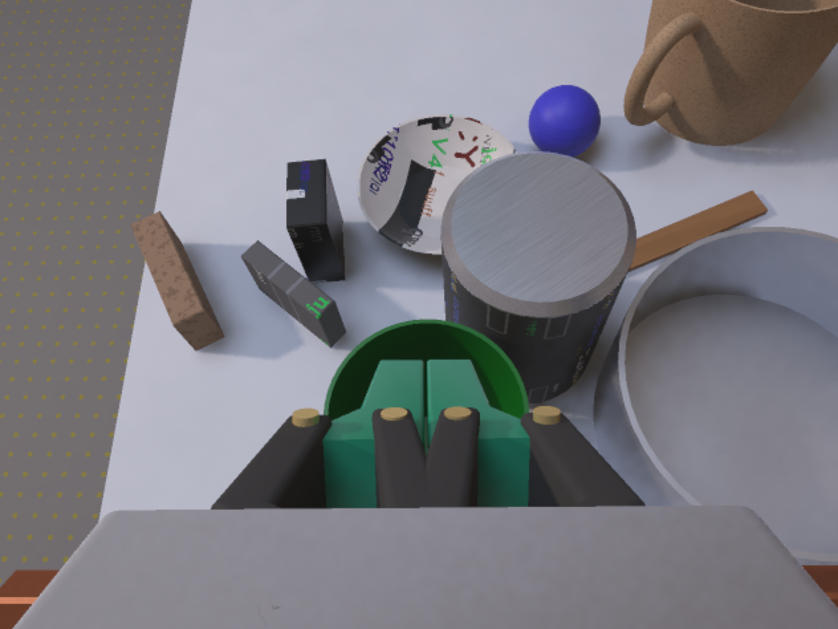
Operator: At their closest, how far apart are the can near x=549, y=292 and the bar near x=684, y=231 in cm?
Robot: 1.5
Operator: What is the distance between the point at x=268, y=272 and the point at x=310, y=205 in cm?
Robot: 4.0
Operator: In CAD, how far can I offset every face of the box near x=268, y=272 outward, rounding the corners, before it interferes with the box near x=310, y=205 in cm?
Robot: 0.8
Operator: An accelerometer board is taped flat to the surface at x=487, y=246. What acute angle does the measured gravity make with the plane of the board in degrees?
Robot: 90
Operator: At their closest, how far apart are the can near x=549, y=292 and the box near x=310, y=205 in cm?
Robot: 6.2
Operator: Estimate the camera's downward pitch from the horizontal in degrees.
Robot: 65
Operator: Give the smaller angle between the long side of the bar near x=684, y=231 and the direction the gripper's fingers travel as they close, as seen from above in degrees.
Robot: 23
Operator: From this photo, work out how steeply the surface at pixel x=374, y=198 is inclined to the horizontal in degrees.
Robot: 44
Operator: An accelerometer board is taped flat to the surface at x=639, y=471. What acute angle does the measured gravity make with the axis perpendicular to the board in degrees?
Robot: 90
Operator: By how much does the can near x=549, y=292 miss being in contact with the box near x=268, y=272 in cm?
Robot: 5.3
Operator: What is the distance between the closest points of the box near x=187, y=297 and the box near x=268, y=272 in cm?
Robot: 2.7
